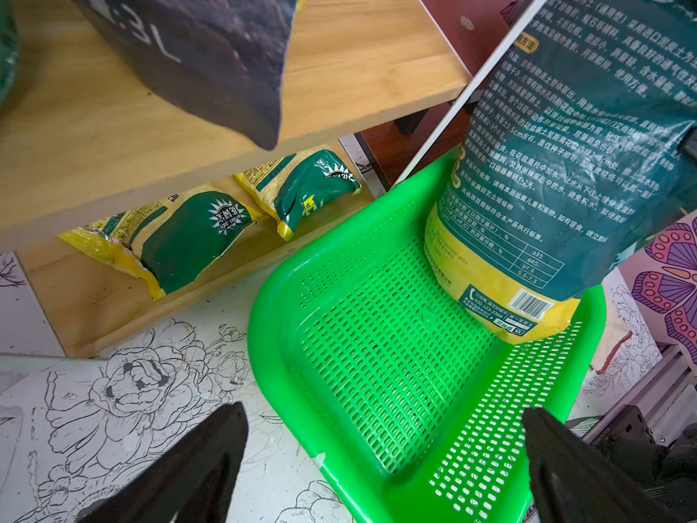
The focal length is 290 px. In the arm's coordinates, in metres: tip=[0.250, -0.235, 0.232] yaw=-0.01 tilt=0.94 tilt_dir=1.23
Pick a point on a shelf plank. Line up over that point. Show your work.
Shelf plank: pixel (94, 147)
Going straight down, the gripper lands at: (310, 405)
Gap right in the picture ~ -0.102 m
Gap up in the picture ~ 0.080 m
Picture right, in the arm's axes = (cos(yaw), sin(yaw)) = (cos(-0.01), sin(-0.01)) = (1.000, -0.010)
Picture up, in the arm's axes = (-sin(yaw), cos(yaw)) = (0.010, 1.000)
Move = gap right * picture right + gap up * picture up = -0.102 * (1.000, -0.010) + 0.080 * (0.010, 1.000) = (-0.101, 0.081) m
Target = tip + move = (0.250, -0.235) + (-0.101, 0.081) = (0.149, -0.154) m
Length of the move = sqrt((-0.101)**2 + 0.081**2) = 0.129 m
Already lined up (within 0.02 m)? 0.129 >= 0.02, so no
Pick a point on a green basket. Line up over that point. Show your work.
Green basket: pixel (399, 393)
Going straight down, the gripper lands at: (310, 405)
Gap right in the picture ~ 0.113 m
Gap up in the picture ~ 0.006 m
Picture right, in the arm's axes = (cos(yaw), sin(yaw)) = (cos(-0.01), sin(-0.01)) = (1.000, -0.010)
Picture up, in the arm's axes = (-sin(yaw), cos(yaw)) = (0.010, 1.000)
Move = gap right * picture right + gap up * picture up = 0.113 * (1.000, -0.010) + 0.006 * (0.010, 1.000) = (0.113, 0.005) m
Target = tip + move = (0.250, -0.235) + (0.113, 0.005) = (0.363, -0.230) m
Length of the move = sqrt(0.113**2 + 0.005**2) = 0.113 m
Already lined up (within 0.02 m)? 0.113 >= 0.02, so no
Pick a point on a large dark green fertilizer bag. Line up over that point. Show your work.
Large dark green fertilizer bag: pixel (573, 175)
Going straight down, the gripper lands at: (310, 405)
Gap right in the picture ~ 0.165 m
Gap up in the picture ~ 0.151 m
Picture right, in the arm's axes = (cos(yaw), sin(yaw)) = (cos(-0.01), sin(-0.01)) = (1.000, -0.010)
Picture up, in the arm's axes = (-sin(yaw), cos(yaw)) = (0.010, 1.000)
Move = gap right * picture right + gap up * picture up = 0.165 * (1.000, -0.010) + 0.151 * (0.010, 1.000) = (0.167, 0.149) m
Target = tip + move = (0.250, -0.235) + (0.167, 0.149) = (0.417, -0.086) m
Length of the move = sqrt(0.167**2 + 0.149**2) = 0.224 m
Already lined up (within 0.02 m)? 0.224 >= 0.02, so no
